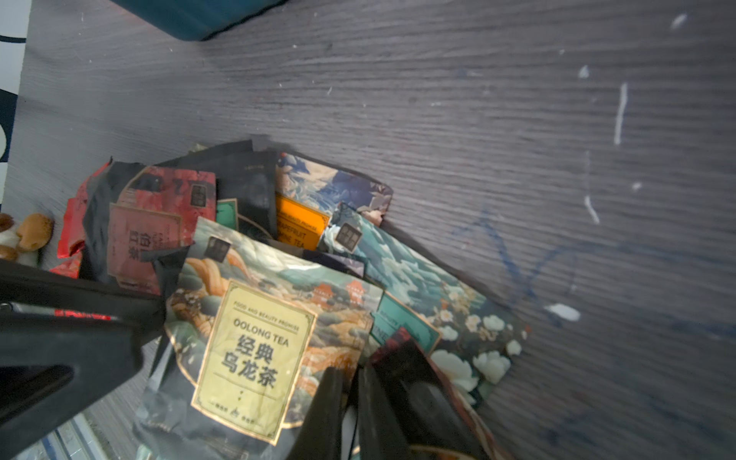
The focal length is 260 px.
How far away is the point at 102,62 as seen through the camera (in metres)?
0.253

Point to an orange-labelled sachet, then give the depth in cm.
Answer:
[298,227], 11.2 cm

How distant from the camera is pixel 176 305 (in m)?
0.101

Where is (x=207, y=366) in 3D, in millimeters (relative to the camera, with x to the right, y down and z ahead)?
(-54, 46, 93)

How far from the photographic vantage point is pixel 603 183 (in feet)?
0.242

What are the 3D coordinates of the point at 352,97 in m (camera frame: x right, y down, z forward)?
(-0.002, -0.056, 0.114)

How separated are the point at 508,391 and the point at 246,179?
12.4 cm

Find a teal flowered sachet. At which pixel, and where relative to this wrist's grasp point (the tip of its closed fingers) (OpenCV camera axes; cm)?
[458,319], offset (3.3, -2.3, -0.9)

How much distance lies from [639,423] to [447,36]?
126 mm

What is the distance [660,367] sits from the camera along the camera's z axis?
0.067 metres

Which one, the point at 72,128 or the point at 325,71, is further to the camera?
the point at 72,128

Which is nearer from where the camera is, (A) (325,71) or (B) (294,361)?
(B) (294,361)

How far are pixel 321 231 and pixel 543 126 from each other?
8.5cm

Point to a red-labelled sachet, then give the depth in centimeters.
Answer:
(151, 238), 12.5 centimeters

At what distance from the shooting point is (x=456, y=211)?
3.62 inches

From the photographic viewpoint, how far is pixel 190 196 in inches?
4.69

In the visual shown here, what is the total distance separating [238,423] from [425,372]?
0.067 meters

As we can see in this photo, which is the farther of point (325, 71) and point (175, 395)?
point (325, 71)

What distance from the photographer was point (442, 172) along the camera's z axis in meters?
0.095

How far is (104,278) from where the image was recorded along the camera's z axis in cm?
13.7
